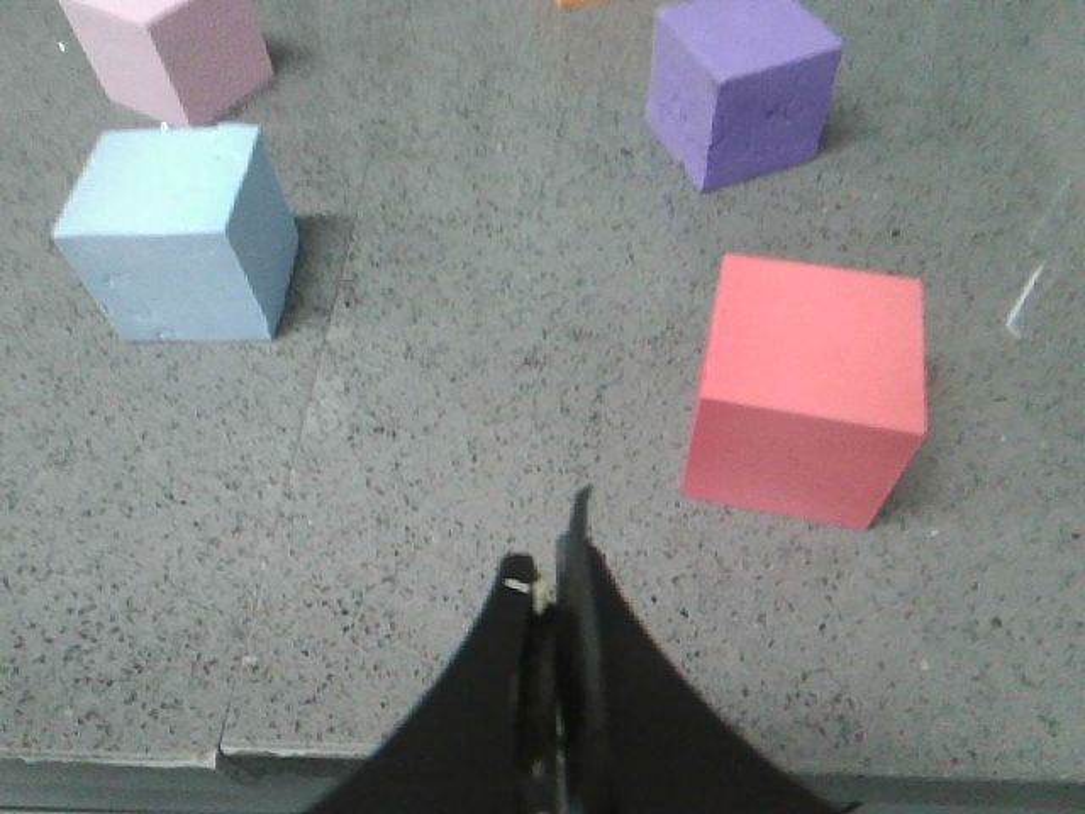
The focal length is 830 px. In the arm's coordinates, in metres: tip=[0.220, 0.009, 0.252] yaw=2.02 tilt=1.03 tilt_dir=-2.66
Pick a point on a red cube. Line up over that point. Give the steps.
Red cube: pixel (811, 394)
Spot straight below the gripper: below the picture
Gap right in the picture ≈ 0.068 m
Gap up in the picture ≈ 0.098 m
Picture right, in the arm's axes = (cos(yaw), sin(yaw)) = (cos(2.02), sin(2.02)) = (-0.434, 0.901)
Picture up, in the arm's axes = (-sin(yaw), cos(yaw)) = (-0.901, -0.434)
Move = gap right · picture right + gap up · picture up = 0.068 · (-0.434, 0.901) + 0.098 · (-0.901, -0.434) = (-0.118, 0.019) m
New position = tip + move = (0.220, 0.009) + (-0.118, 0.019) = (0.102, 0.028) m
Length of the move = √((-0.118)² + 0.019²) = 0.120 m
Lined up already (within 0.02 m)? 0.120 ≥ 0.02, so no
